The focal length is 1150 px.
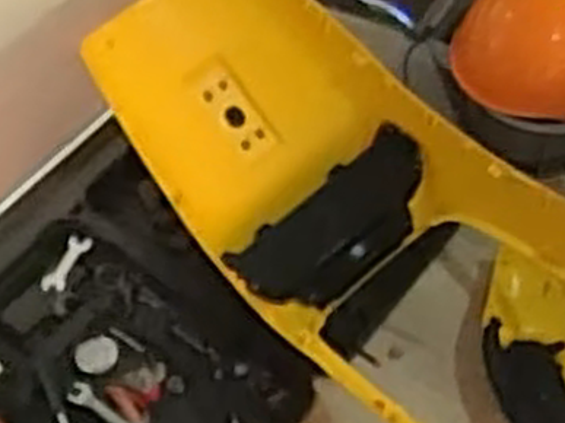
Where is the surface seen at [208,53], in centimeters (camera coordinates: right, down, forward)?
(-9.1, -19.5, 142.2)

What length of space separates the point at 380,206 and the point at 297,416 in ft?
0.92

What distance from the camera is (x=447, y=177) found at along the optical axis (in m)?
1.38

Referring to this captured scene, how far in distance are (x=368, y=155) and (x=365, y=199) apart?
5.6 centimetres

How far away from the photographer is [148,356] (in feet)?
4.67

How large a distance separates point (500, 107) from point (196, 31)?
0.41 meters

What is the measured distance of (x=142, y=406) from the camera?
138.7 centimetres

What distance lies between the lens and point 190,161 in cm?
148.1

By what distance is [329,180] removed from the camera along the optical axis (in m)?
1.46

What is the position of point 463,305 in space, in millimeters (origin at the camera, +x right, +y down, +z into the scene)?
(232, 121, 1457)

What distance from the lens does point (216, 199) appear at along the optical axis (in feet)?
4.89

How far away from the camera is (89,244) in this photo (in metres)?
1.49

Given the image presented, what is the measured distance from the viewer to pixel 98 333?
4.712ft

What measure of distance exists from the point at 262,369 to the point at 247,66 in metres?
0.37

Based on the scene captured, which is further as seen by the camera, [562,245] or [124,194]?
[124,194]

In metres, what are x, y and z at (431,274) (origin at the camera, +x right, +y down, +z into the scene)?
(0.194, 0.083, 1.484)

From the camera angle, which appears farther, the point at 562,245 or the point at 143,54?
the point at 143,54

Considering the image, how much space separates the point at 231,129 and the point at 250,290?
8.96 inches

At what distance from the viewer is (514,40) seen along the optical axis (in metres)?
1.46

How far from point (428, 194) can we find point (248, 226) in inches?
9.52
